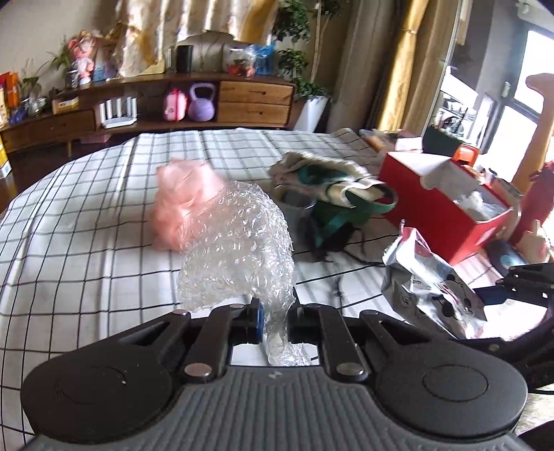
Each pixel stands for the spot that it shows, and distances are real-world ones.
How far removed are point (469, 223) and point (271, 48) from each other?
1818 millimetres

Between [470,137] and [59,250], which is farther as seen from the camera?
[470,137]

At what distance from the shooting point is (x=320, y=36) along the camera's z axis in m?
1.442

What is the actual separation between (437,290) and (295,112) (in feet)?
5.754

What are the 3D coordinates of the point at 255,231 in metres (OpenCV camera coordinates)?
(-0.010, 0.001, 0.141)

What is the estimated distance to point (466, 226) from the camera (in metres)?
0.288

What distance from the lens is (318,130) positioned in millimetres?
1969

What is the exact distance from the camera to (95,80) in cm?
123.2

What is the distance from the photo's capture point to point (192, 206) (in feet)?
0.891

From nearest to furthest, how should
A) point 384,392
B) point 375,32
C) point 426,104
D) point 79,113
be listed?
point 384,392 → point 79,113 → point 375,32 → point 426,104

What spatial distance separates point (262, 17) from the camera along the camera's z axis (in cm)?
130.8

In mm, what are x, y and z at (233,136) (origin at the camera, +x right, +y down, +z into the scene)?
(-98, -227, 595)

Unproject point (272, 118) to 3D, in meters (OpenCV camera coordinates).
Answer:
(-0.015, -0.758, 1.643)

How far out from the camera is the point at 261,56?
59.97 inches

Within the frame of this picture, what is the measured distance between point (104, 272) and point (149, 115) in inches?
65.36

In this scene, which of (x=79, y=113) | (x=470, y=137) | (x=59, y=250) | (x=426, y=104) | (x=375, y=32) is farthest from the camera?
(x=470, y=137)

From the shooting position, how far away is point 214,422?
3.9 cm

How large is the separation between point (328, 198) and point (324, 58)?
5.834 feet

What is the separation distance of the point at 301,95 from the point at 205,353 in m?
1.778

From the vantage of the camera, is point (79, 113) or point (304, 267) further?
point (79, 113)

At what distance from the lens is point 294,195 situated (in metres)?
0.347

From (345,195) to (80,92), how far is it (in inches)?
70.15

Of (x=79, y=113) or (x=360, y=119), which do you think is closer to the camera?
(x=79, y=113)
